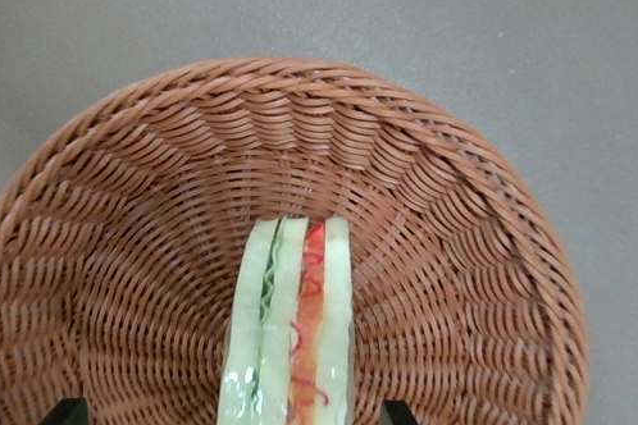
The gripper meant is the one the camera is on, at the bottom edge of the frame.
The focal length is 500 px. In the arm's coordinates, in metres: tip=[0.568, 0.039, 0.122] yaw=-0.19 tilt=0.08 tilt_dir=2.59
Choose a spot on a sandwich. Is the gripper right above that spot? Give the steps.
Sandwich: pixel (290, 357)
Where the gripper would land: (249, 369)
Gap right in the picture ≈ 0.016 m
Gap up in the picture ≈ 0.004 m
Picture right, in the arm's axes = (cos(yaw), sin(yaw)) = (cos(-0.19), sin(-0.19)) = (0.982, -0.189)
Picture up, in the arm's axes = (-sin(yaw), cos(yaw)) = (0.189, 0.982)
Move = gap right × picture right + gap up × picture up = 0.016 × (0.982, -0.189) + 0.004 × (0.189, 0.982) = (0.016, 0.001) m
New position = tip + move = (0.568, 0.039) + (0.016, 0.001) = (0.584, 0.040) m
Distance to move = √(0.016² + 0.001²) = 0.016 m
Lined up (within 0.02 m)? 0.016 < 0.02, so yes
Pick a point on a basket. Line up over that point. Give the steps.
Basket: pixel (119, 178)
Where the gripper would land: (249, 369)
Gap right in the picture ≈ -0.070 m
Gap up in the picture ≈ 0.075 m
Picture right, in the arm's axes = (cos(yaw), sin(yaw)) = (cos(-0.19), sin(-0.19)) = (0.982, -0.189)
Picture up, in the arm's axes = (-sin(yaw), cos(yaw)) = (0.189, 0.982)
Move = gap right × picture right + gap up × picture up = -0.070 × (0.982, -0.189) + 0.075 × (0.189, 0.982) = (-0.055, 0.087) m
New position = tip + move = (0.568, 0.039) + (-0.055, 0.087) = (0.513, 0.126) m
Distance to move = √((-0.055)² + 0.087²) = 0.103 m
Lined up to begin with (within 0.02 m)? 0.103 ≥ 0.02, so no
